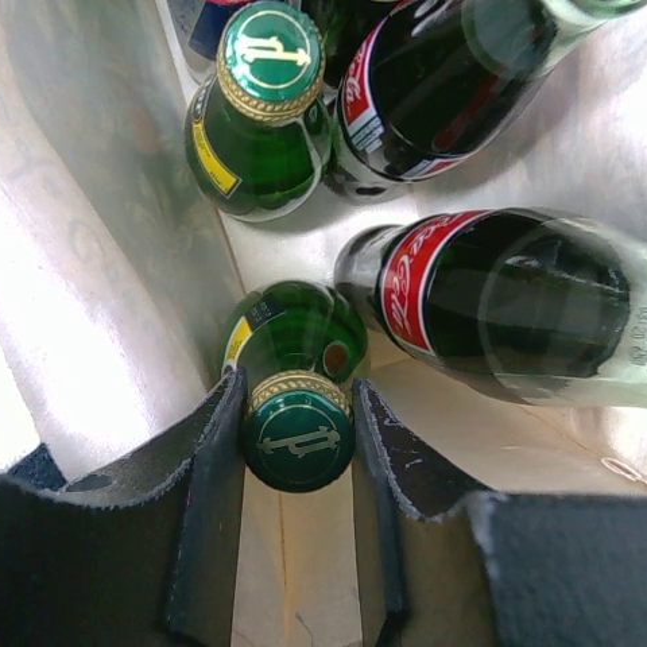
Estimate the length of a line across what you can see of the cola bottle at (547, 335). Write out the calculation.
Physical span ≈ 5.4 cm
Endpoints: (540, 404), (561, 213)
Span in pixels = sqrt((561 - 540)^2 + (404 - 213)^2) = 192 px
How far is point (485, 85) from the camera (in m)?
0.145
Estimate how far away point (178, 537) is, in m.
0.063
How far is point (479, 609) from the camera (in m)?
0.031
